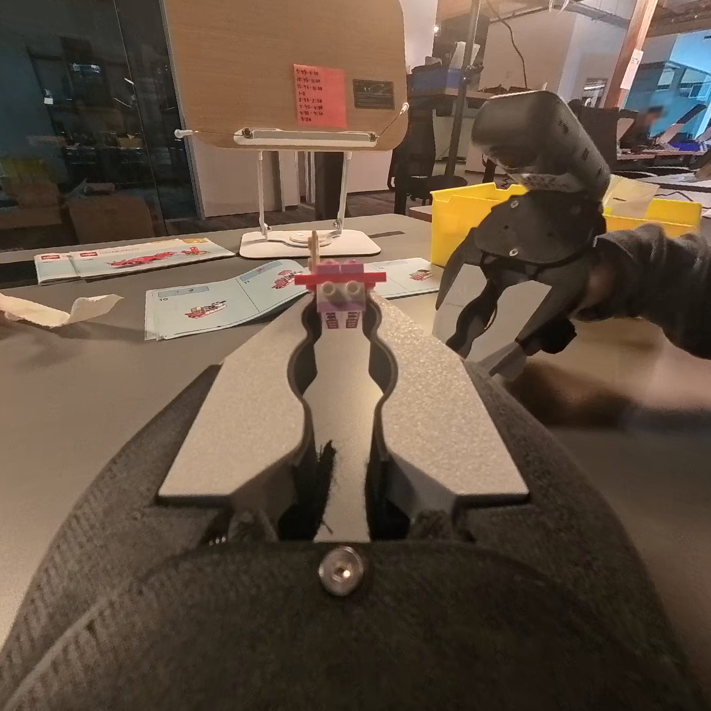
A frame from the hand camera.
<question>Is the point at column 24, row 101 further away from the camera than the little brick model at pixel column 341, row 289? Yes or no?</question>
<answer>yes</answer>
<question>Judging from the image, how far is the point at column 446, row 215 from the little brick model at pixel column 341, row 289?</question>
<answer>around 418 millimetres</answer>
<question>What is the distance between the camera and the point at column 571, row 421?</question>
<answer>around 252 millimetres</answer>
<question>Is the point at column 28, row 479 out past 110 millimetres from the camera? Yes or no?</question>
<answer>yes</answer>
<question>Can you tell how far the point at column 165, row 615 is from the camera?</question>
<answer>around 48 millimetres</answer>
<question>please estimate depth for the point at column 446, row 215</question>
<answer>around 475 millimetres</answer>
